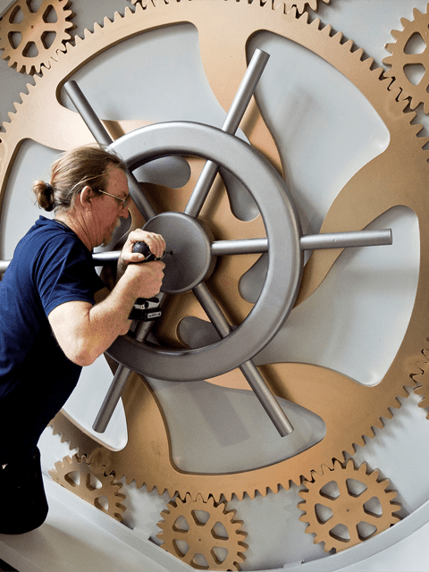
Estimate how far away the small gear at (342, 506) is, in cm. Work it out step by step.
Edges: (299, 520), (387, 478)
Real size ≈ 20.3 cm
Size in the image = √((387 − 299)² + (520 − 478)²) = 98 px
Focal length ≈ 530 px
Depth = focal length × real size ÷ size in the image = 530 × 20.3 ÷ 98 = 109.8 cm
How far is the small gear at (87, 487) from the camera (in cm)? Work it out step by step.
Edges: (54, 463), (126, 508)
Real size ≈ 21.7 cm
Size in the image = √((126 − 54)² + (508 − 463)²) = 85 px
Depth = focal length × real size ÷ size in the image = 530 × 21.7 ÷ 85 = 135.3 cm
